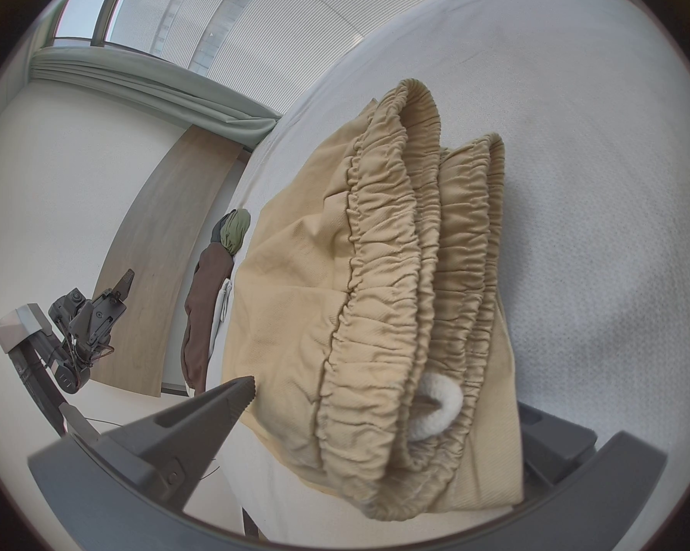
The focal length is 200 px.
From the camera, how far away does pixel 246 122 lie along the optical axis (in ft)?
2.976

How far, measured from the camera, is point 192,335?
0.406 meters

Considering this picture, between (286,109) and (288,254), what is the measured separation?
1.366 meters

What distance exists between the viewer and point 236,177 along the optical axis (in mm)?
1062

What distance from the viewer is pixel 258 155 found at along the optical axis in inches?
31.43

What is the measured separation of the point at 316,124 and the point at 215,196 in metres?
0.940

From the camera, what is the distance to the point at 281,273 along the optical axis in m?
0.113

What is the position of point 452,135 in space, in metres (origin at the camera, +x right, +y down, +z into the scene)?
(0.065, -0.086, 0.097)

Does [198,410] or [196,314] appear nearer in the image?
[198,410]

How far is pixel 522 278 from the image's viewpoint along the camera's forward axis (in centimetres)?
5.8

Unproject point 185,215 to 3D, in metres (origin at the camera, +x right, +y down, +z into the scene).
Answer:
(-0.806, -0.305, 0.820)

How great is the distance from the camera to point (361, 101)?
0.207m

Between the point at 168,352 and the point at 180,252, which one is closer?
the point at 168,352

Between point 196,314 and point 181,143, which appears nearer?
point 196,314

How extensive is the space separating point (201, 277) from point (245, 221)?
0.194m

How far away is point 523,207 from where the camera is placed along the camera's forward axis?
62 millimetres

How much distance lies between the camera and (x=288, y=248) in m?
0.108

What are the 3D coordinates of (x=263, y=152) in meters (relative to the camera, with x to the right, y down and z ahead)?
(-0.333, -0.502, 0.701)

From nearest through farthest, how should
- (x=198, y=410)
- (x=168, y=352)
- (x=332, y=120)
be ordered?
(x=198, y=410), (x=332, y=120), (x=168, y=352)

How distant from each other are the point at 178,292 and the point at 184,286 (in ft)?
0.127

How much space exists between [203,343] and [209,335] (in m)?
0.025

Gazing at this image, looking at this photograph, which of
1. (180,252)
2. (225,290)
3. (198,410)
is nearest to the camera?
(198,410)

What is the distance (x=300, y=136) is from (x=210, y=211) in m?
0.851
